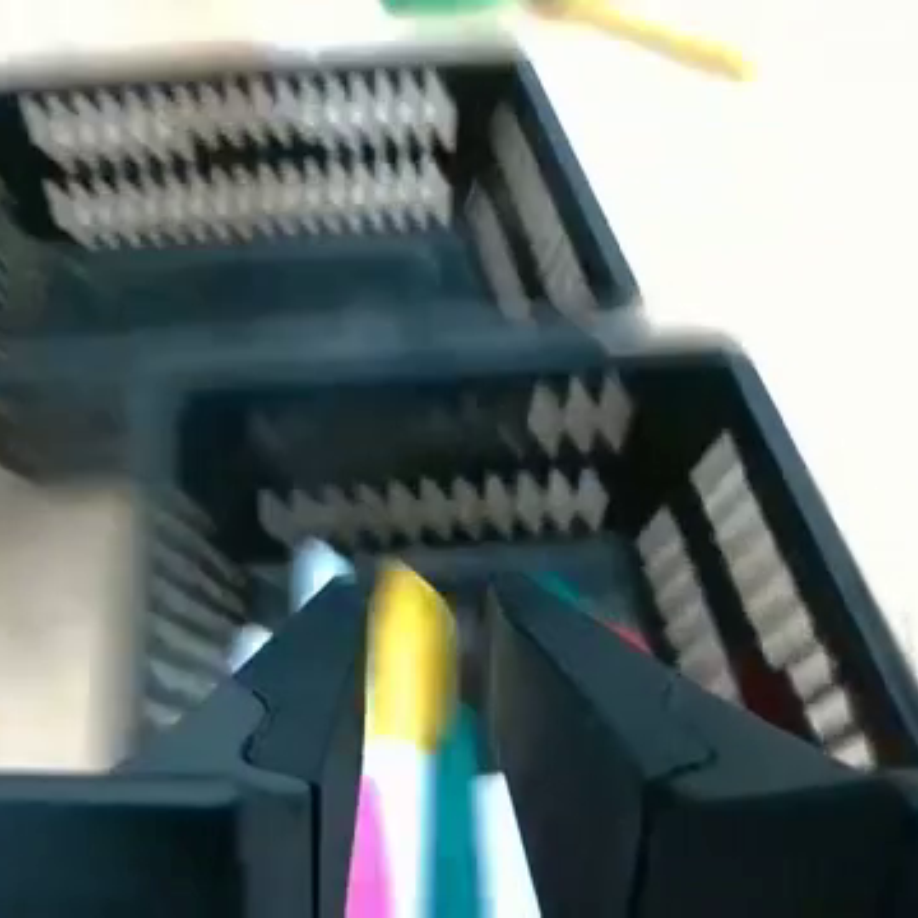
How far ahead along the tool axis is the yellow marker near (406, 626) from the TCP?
About 5 cm.

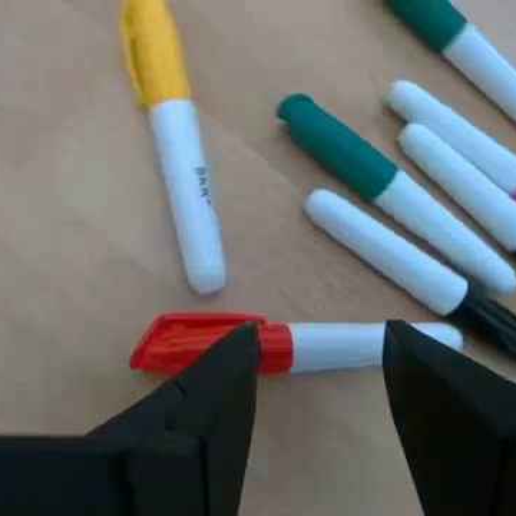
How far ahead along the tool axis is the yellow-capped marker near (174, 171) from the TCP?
About 3 cm.

